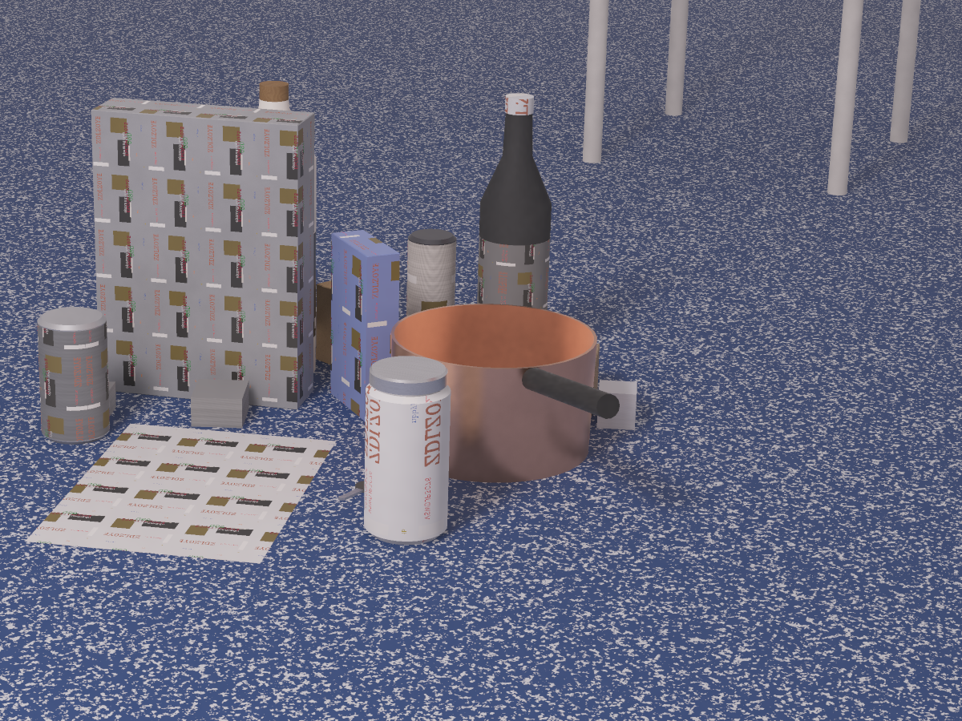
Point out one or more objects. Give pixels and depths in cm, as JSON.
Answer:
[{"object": "can", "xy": [73, 375], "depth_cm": 206.5}, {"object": "box", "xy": [205, 247], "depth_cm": 216.4}]

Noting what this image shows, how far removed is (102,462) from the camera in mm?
2049

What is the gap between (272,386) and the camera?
2198mm

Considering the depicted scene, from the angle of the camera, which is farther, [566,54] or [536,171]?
[566,54]

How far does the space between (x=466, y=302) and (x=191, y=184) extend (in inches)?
20.09

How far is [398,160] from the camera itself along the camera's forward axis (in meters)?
3.223

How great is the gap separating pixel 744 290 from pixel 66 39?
1.855 meters

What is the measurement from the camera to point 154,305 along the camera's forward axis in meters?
2.195

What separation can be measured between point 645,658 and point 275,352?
64.3cm

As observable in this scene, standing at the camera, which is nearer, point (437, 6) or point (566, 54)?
point (566, 54)

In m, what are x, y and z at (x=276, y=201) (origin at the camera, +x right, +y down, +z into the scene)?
(-0.203, -0.158, 2.133)

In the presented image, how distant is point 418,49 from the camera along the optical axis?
159.73 inches

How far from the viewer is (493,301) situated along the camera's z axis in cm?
228.5

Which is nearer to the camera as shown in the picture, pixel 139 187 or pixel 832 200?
pixel 139 187

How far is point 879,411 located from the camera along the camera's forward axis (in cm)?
224.9

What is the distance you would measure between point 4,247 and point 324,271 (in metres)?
0.414

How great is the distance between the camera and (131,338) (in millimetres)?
2212

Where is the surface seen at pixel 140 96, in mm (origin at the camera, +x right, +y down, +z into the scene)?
(-568, -441, 3592)
